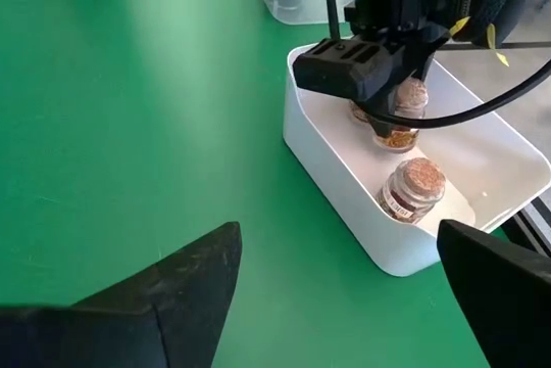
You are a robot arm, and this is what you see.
Gripper yanks the spice jar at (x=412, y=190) sideways, camera view: which way does it go, left or right?
A. left B. right
A.
Which side of the image, left or right, is farther from the spice jar?
A. left B. right
A.
